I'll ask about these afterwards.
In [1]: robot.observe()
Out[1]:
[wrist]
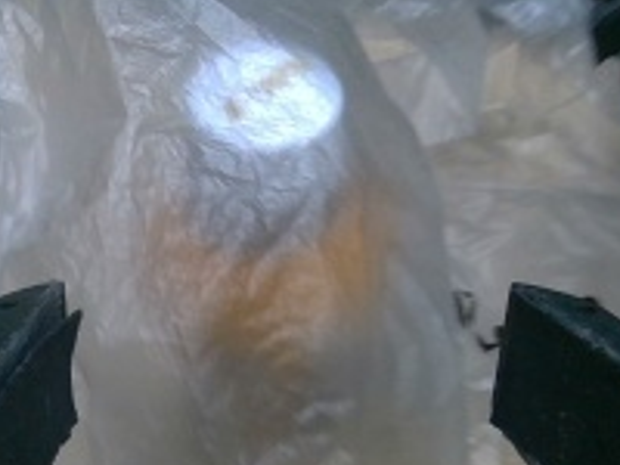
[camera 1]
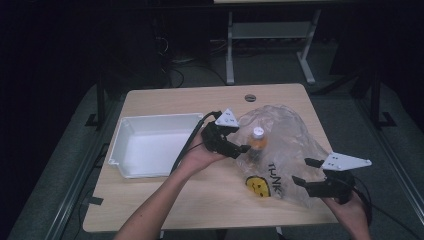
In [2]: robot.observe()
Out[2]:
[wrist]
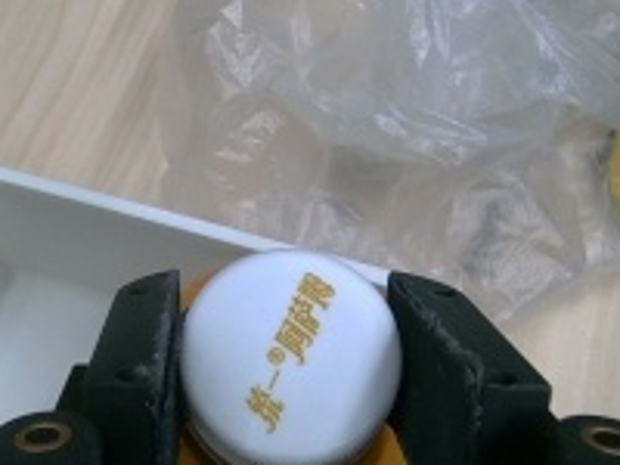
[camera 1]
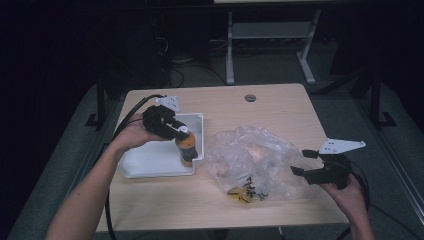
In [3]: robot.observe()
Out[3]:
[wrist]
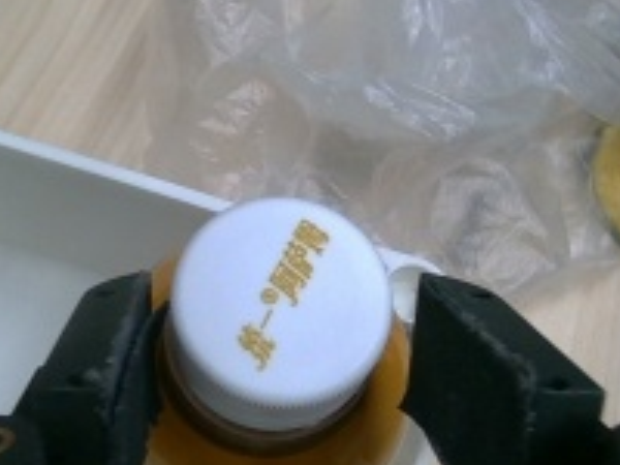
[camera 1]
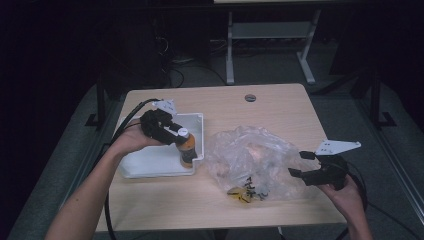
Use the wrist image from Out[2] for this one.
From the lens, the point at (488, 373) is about 75 millimeters away.
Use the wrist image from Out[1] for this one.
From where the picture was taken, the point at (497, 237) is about 301 millimeters away.
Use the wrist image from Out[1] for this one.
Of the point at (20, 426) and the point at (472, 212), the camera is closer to the point at (20, 426).
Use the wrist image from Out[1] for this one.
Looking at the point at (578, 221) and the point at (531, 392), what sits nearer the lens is the point at (531, 392).
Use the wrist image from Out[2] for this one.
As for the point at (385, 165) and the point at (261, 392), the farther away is the point at (385, 165).
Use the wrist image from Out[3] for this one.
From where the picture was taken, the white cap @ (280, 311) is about 83 millimeters away.
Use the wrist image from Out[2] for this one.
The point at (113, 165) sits 286 millimeters from the camera.
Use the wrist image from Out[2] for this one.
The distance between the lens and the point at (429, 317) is 90 millimeters.
